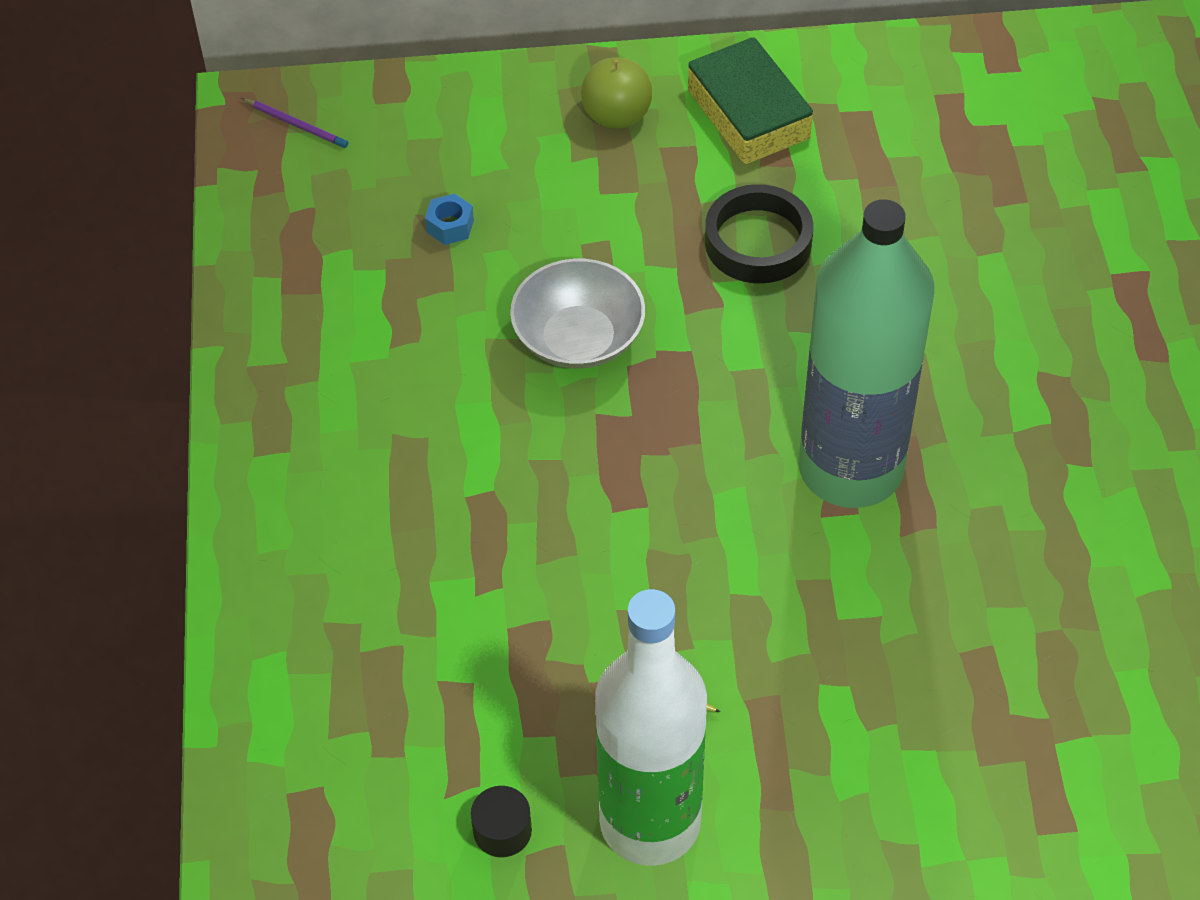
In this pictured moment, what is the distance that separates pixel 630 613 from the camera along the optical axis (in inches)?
55.49

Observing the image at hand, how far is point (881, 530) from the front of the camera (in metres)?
1.80

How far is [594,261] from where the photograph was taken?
192.5cm

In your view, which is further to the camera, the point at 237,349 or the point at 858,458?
the point at 237,349

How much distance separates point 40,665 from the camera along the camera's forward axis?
2.55 metres

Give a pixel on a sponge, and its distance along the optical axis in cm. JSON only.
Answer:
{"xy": [749, 100], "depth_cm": 203.2}

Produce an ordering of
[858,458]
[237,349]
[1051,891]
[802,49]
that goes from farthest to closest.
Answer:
[802,49], [237,349], [858,458], [1051,891]

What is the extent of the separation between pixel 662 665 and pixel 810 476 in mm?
411

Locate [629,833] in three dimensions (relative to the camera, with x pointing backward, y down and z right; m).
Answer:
(-1.597, 0.277, 0.021)

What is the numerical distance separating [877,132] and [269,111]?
56.8 centimetres

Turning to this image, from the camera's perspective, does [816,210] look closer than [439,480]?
No

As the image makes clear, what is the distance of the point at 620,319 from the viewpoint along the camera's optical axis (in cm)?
192.2

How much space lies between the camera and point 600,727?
150.6 centimetres

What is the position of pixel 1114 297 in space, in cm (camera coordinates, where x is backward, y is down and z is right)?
(-193.9, -13.4, 45.0)

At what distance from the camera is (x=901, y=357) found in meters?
1.66

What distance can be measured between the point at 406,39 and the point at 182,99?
34.94 inches

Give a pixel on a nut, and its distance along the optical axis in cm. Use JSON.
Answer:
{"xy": [445, 210], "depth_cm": 199.8}

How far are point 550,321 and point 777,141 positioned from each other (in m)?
0.29

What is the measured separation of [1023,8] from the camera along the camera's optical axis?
2311 millimetres
